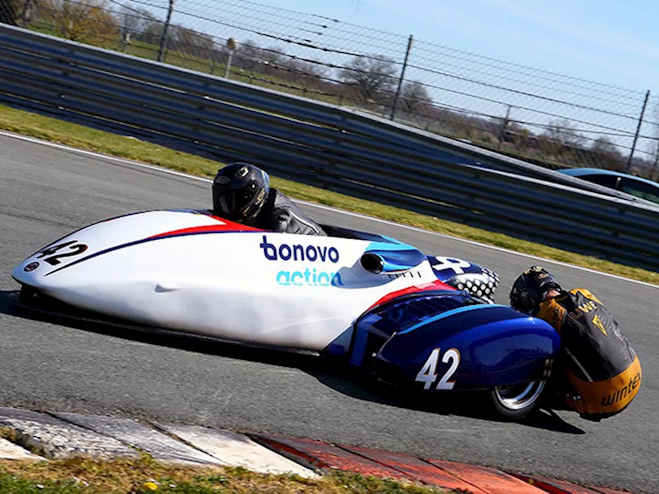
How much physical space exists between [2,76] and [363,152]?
189 inches

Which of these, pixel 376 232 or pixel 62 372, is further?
pixel 376 232

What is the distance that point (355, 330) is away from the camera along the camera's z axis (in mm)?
5312

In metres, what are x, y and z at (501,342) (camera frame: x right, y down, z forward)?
(0.88, 0.49, 5.10)

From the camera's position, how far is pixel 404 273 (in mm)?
5597

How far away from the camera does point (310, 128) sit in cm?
1219

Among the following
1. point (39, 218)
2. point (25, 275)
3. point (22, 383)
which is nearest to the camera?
point (22, 383)

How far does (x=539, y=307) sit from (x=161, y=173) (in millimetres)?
5975

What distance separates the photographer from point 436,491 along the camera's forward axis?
12.4 ft

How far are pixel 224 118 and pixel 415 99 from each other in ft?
9.05

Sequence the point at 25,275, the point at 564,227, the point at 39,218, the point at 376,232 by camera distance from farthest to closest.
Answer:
the point at 564,227
the point at 376,232
the point at 39,218
the point at 25,275

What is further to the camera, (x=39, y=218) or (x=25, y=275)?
(x=39, y=218)

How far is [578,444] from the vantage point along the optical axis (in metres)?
5.24

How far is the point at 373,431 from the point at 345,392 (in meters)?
0.50

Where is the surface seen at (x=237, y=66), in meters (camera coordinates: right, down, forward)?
(-1.25, -2.45, 13.50)

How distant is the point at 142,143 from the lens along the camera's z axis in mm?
12280

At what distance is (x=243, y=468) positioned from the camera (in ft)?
11.8

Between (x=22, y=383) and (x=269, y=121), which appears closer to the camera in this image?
(x=22, y=383)

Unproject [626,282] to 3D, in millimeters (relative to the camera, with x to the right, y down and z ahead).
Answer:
(3152, 382, 10554)

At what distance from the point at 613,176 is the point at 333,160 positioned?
4.28 metres

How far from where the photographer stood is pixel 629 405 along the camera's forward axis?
6.12 m

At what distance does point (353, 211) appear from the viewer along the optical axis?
36.1 feet

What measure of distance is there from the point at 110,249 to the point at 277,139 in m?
7.63
